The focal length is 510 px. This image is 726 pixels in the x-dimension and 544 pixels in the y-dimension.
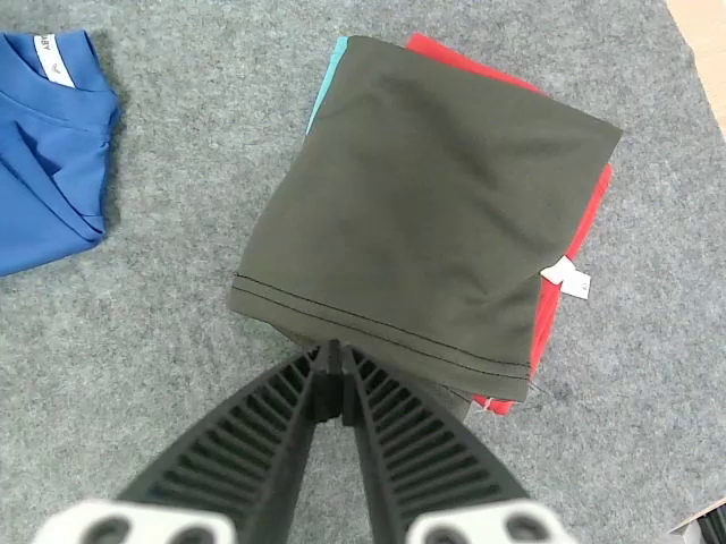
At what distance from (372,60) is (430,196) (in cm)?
8.7

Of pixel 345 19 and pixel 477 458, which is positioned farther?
pixel 345 19

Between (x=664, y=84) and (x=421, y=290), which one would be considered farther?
(x=664, y=84)

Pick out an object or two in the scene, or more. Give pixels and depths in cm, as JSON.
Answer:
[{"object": "red shirt", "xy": [547, 311], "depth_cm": 27.5}, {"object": "dark olive shirt", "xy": [430, 226], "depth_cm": 26.6}, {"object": "blue shirt", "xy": [44, 170], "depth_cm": 27.9}, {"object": "teal shirt", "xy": [338, 59], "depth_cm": 29.9}]

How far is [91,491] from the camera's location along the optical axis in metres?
0.269

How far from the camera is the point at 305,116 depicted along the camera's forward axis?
0.326 meters

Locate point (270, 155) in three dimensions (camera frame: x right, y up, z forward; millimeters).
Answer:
(-65, 72, 317)

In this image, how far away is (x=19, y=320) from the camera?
27.9cm

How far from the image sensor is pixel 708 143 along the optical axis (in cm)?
37.9

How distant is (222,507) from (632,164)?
37.1cm

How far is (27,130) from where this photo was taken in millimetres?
281

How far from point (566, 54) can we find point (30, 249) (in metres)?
0.364

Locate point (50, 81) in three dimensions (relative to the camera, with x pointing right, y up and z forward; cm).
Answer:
(-18.1, 10.7, 28.5)

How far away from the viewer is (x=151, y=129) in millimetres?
307

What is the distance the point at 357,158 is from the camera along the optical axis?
275 mm

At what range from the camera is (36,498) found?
0.266 m

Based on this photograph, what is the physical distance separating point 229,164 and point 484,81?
15.6cm

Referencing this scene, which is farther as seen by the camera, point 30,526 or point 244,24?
point 244,24
